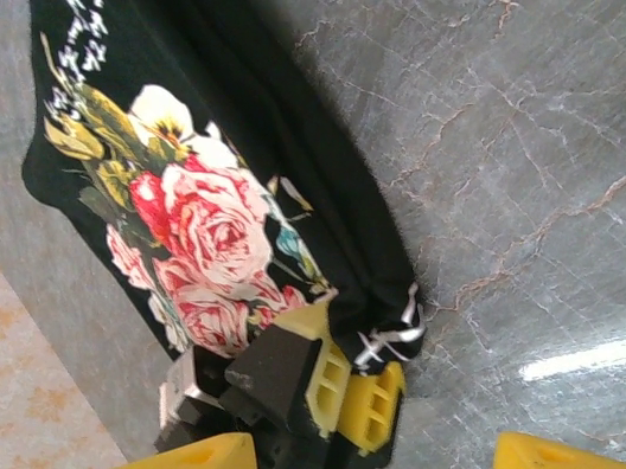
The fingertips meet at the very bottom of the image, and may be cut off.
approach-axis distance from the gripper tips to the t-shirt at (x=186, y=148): 0.141 metres
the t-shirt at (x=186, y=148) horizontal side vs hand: left
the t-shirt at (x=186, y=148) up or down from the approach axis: up
